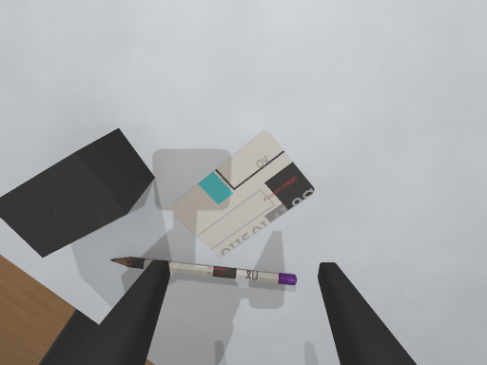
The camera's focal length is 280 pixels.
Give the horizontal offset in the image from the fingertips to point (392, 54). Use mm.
right: 80
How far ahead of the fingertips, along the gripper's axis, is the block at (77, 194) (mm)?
28
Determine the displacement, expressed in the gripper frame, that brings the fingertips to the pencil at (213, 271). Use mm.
left: 23, down: 65 and forward: 64
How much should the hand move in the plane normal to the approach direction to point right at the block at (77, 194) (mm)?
left: 81 and up: 20
